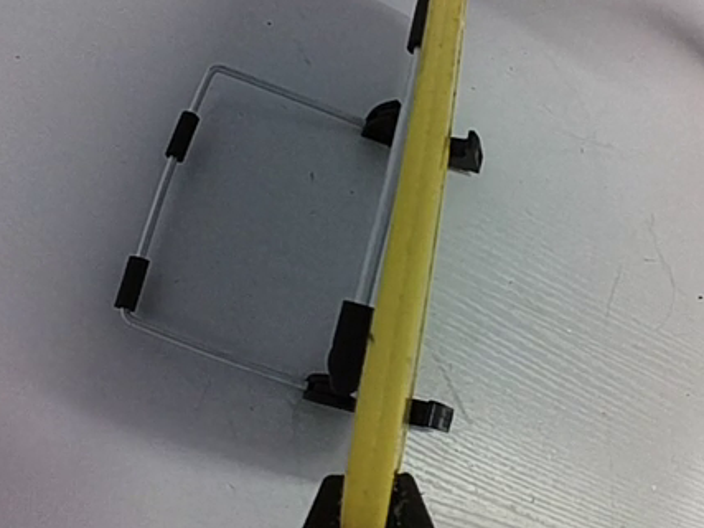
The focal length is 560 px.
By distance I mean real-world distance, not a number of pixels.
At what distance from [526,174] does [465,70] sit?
84 millimetres

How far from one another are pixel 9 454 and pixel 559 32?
1.540 ft

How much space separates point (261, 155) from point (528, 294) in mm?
175

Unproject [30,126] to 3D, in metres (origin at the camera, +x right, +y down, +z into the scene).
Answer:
(-0.187, -0.075, 0.281)

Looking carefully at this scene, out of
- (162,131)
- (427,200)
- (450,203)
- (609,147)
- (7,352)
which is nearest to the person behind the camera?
(427,200)

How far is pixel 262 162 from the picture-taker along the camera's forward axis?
1.013ft

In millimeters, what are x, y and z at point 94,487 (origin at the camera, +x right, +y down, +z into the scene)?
(-124, 110, 238)

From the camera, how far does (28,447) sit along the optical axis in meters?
0.235

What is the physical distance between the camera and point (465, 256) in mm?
320

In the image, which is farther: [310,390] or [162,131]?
[162,131]

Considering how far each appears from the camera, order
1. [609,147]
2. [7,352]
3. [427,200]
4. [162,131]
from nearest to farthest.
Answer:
[427,200]
[7,352]
[162,131]
[609,147]

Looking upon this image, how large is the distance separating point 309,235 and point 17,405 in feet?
0.588

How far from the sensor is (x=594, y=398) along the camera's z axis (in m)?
0.311

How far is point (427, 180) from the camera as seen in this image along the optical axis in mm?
77

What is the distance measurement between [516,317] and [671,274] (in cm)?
13.9

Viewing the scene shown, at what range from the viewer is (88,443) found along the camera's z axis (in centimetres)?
24.4

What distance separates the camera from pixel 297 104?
1.067 ft

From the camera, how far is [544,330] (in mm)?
317

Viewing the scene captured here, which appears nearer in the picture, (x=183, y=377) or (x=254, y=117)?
(x=183, y=377)

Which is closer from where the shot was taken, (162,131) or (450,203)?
(162,131)

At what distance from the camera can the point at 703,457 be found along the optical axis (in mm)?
317

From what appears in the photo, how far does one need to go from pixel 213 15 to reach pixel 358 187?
0.150m

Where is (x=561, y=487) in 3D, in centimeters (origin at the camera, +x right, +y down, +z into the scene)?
(11.8, 13.0, 29.0)
